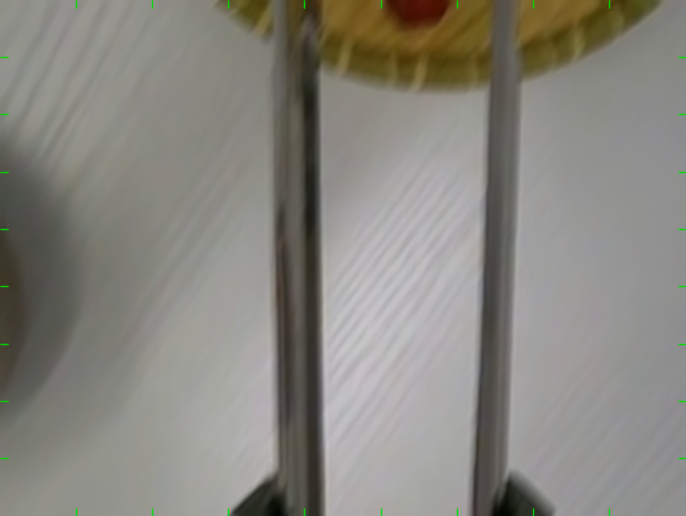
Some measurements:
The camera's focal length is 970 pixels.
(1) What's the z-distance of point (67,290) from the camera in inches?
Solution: 12.0
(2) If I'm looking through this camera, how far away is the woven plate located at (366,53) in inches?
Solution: 10.5
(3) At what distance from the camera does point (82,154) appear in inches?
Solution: 11.6
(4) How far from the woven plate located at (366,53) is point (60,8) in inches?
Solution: 3.4
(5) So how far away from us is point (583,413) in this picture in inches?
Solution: 12.5
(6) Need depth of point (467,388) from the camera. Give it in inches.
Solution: 12.4
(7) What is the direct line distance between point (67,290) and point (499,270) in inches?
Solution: 5.2
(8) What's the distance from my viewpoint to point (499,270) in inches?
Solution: 11.8
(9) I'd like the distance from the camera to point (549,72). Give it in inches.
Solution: 11.3
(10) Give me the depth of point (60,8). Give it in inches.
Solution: 11.1
